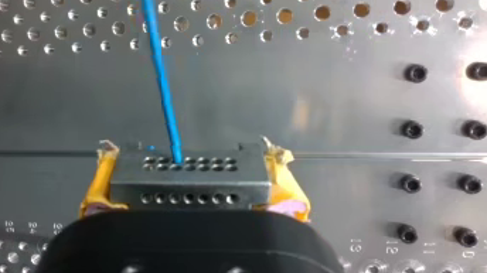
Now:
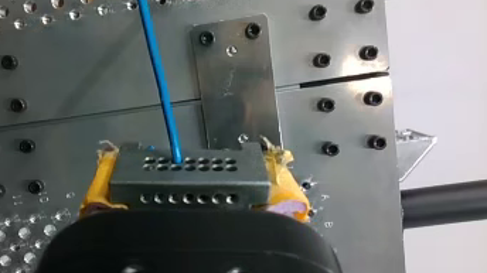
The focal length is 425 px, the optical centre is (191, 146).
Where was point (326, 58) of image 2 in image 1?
out of view
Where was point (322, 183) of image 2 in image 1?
out of view
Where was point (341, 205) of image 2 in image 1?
out of view
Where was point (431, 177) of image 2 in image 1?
out of view
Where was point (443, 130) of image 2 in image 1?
out of view
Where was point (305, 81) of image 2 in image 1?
out of view
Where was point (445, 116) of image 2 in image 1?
out of view
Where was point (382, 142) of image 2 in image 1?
out of view
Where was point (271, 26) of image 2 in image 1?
out of view
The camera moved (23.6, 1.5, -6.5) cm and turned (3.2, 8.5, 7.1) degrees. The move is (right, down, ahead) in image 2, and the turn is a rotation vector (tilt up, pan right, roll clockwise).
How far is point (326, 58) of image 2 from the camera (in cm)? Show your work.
In image 1: out of view, so can't triangulate
Estimated depth ≈ 29.9 cm
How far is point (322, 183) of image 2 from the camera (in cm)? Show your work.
In image 1: out of view, so can't triangulate
Estimated depth ≈ 31.5 cm
